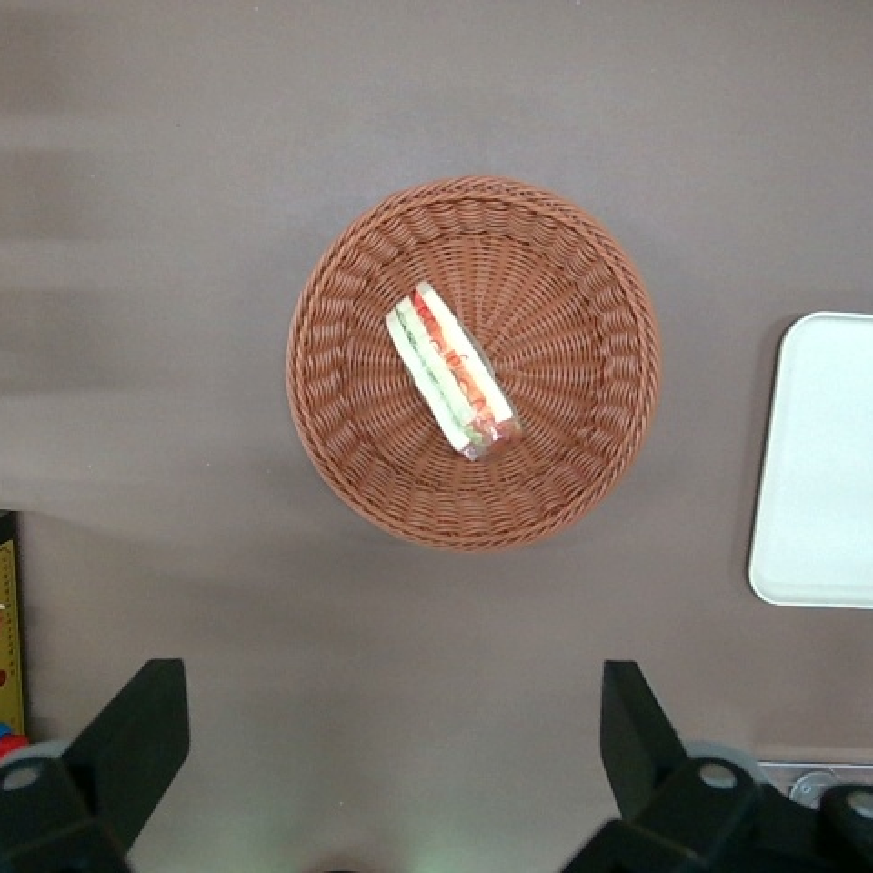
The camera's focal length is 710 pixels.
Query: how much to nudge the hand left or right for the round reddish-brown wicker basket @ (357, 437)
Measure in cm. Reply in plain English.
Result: The left-right offset of the round reddish-brown wicker basket @ (357, 437) with respect to the end effector is 6.6 cm left.
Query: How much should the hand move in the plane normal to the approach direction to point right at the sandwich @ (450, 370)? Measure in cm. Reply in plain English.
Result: The in-plane displacement from the gripper axis to the sandwich @ (450, 370) amounts to 1.3 cm right and 4.8 cm up.
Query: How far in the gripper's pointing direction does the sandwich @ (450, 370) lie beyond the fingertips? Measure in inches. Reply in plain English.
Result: The forward distance from the fingertips along the approach axis to the sandwich @ (450, 370) is 14.4 in.
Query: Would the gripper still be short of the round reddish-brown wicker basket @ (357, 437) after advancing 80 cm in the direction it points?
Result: Nope.
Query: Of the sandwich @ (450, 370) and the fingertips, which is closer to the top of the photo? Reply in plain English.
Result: The sandwich @ (450, 370) is closer to the top edge than the fingertips.
